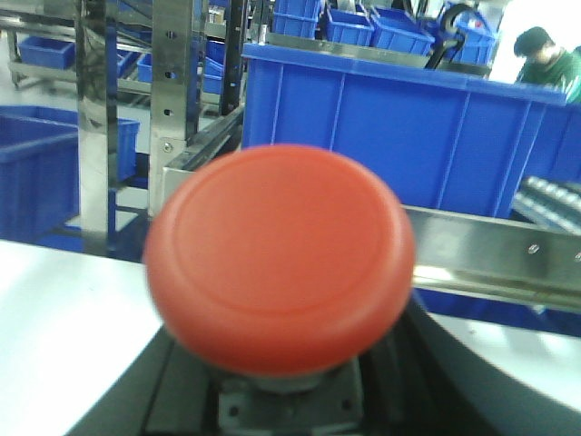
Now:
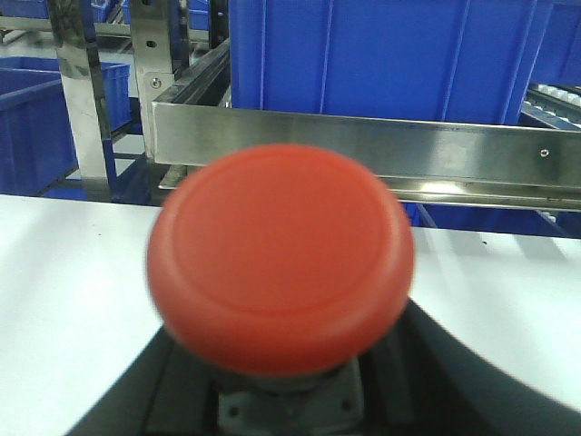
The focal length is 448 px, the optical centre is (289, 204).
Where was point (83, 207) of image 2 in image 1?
[80, 260]
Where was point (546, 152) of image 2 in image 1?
[534, 249]
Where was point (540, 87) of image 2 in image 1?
[531, 180]
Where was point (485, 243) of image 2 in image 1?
[472, 333]
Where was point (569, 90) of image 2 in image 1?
[559, 185]
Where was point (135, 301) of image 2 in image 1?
[120, 362]
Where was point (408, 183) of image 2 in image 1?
hidden
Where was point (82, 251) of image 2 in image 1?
[72, 305]
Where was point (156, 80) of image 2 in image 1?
[169, 145]
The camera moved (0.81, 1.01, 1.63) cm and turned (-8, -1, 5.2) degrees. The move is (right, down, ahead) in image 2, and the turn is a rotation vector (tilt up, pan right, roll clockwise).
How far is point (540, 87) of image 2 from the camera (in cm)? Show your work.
Match in image 1: (531, 180)
Lens distortion: small
Without the rotation = (531, 180) rotated by (8, 1, -5.2) degrees = (540, 93)
Shift in y = 93 - 87 = 6 px, too small to triangulate
Estimated depth: about 94.1 cm
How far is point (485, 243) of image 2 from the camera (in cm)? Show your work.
Match in image 1: (472, 333)
Lens distortion: small
Without the rotation = (472, 333) rotated by (8, 1, -5.2) degrees = (484, 251)
Shift in y = 251 - 243 = 8 px, too small to triangulate
Estimated depth: about 60.7 cm
